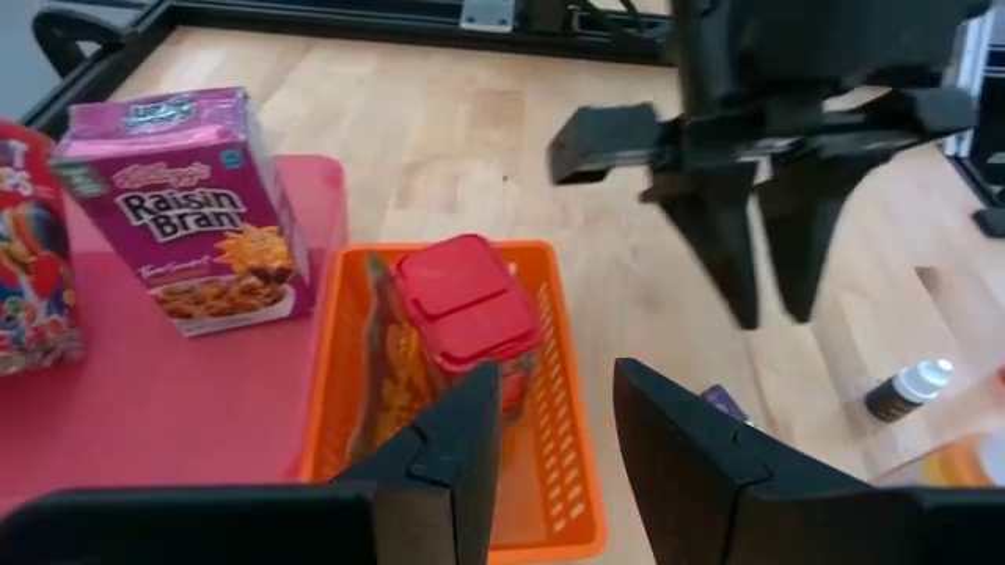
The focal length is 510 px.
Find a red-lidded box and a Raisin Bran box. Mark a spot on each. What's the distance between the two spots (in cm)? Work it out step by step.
Red-lidded box: pixel (462, 302), depth ≈ 20.9 cm
Raisin Bran box: pixel (186, 206), depth ≈ 21.8 cm
Difference in the image plane ≈ 12.7 cm
Depth difference = 21.8 − 20.9 = 0.9 cm
Straight-line distance = √(difference in the image plane² + depth difference²) = √(12.7² + 0.9²) = 12.7 cm
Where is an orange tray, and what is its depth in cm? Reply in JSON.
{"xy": [559, 473], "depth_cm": 22.1}
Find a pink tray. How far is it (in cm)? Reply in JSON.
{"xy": [173, 393], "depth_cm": 26.3}
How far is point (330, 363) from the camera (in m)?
0.22
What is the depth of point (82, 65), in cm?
41.0
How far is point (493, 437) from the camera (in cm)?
8.9
